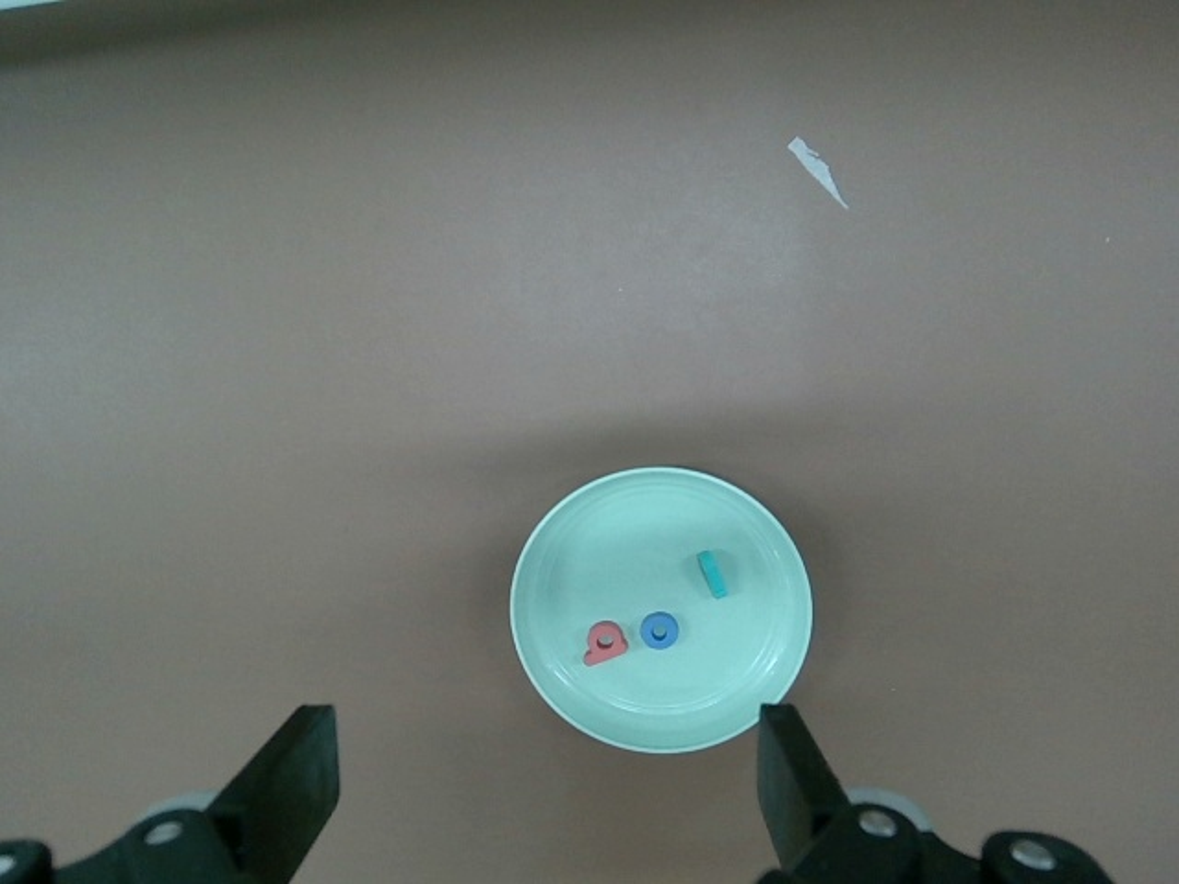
Please work out how wide the green plate is. Measure in m. Return JSON.
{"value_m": 0.197}

How far does the camera sit from the green plate, in m? Return JSON.
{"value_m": 0.486}

